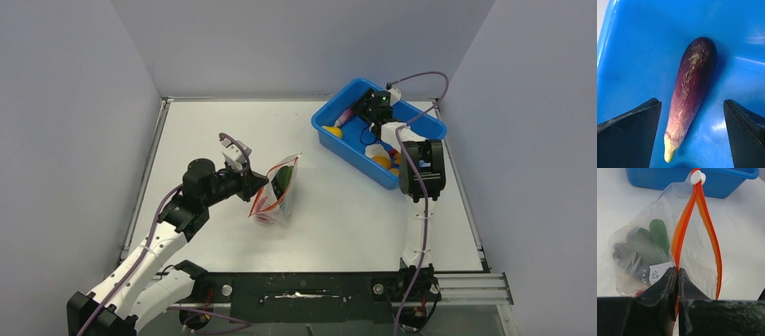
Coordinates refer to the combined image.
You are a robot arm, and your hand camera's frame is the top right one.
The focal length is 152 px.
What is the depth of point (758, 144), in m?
0.072
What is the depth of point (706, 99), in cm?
20.8
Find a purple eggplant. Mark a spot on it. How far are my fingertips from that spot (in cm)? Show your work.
Where the fingertips would meet: pixel (691, 101), depth ≈ 14.9 cm
Purple eggplant: pixel (694, 77), depth ≈ 17.5 cm
Forward = object depth − fingertip depth = 17.5 − 14.9 = 2.6 cm
Right of the fingertips ≈ 0.3 cm
Down from the fingertips ≈ -2.5 cm
Total distance = √(forward² + right² + down²) = √(2.6² + 0.3² + (-2.5)²) = 3.6 cm
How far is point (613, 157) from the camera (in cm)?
6.5
